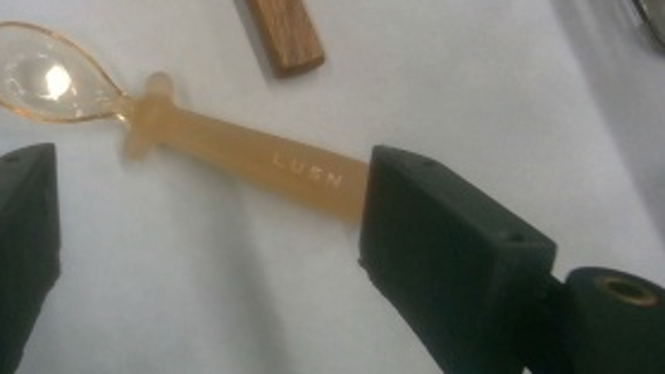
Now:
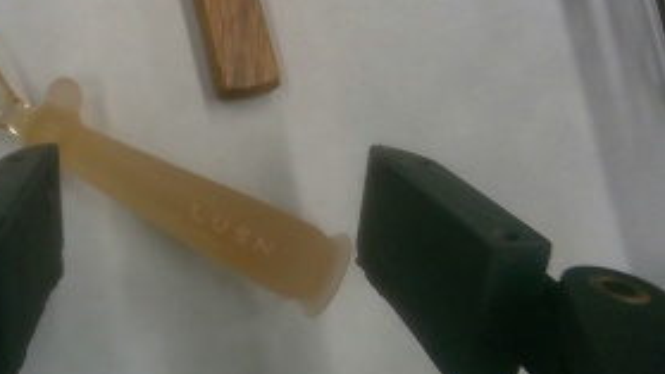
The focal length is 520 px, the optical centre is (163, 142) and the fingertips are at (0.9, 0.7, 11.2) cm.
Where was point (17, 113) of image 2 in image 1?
[123, 103]
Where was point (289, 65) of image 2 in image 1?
[329, 44]
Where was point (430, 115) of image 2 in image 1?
[446, 74]
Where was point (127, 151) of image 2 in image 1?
[215, 122]
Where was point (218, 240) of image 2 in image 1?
[297, 179]
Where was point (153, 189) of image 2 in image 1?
[241, 147]
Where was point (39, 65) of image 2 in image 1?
[133, 66]
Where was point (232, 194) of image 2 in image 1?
[301, 145]
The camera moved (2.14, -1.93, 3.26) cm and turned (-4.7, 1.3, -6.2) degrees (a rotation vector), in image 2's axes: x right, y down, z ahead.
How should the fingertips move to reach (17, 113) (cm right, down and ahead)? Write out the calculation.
Match in image 1: (123, 103)
Lens distortion: small
Corrected for the turn = (123, 103) rotated by (4.7, -1.3, 6.2) degrees = (117, 55)
Disparity in x = 117 - 17 = 100 px
Pixels from centre = 117 - 163 = -46 px
Depth = (focal length * move right - pixels from centre * move ahead) / disparity = (520 * 2.14 - (-46) * 3.26) / 100 = (1112.8 - (-149.96)) / 100 = 1262.76 / 100 = 12.6 cm
Right of the camera = (x - centre x) * depth / focal length = (17 - 163) * 12.6 / 520 = -3.5 cm
Down from the camera = (y - centre y) * depth / focal length = (113 - 142) * 12.6 / 520 = -0.7 cm
From the fingertips = (right, down, depth) - fingertips = (-3.5, -0.7, 12.6) - (0.9, 0.7, 11.2) = (-4.4, -1.4, 1.4) cm
Between the fingers? no
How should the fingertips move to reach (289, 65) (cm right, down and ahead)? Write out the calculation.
Match in image 1: (329, 44)
Lens distortion: small
Corrected for the turn = (329, 44) rotated by (4.7, -1.3, 6.2) degrees = (331, 18)
Disparity in y = 18 - 65 = -47 px
Pixels from centre = 18 - 142 = -124 px
Depth = (focal length * move down - pixels from centre * move ahead) / disparity = (520 * (-1.93) - (-124) * 3.26) / (-47) = (-1003.6 - (-404.24)) / (-47) = -599.36 / (-47) = 12.8 cm
Right of the camera = (x - centre x) * depth / focal length = (289 - 163) * 12.8 / 520 = 3.1 cm
Down from the camera = (y - centre y) * depth / focal length = (65 - 142) * 12.8 / 520 = -1.9 cm
From the fingertips = (right, down, depth) - fingertips = (3.1, -1.9, 12.8) - (0.9, 0.7, 11.2) = (2.2, -2.6, 1.6) cm
Between the fingers? no
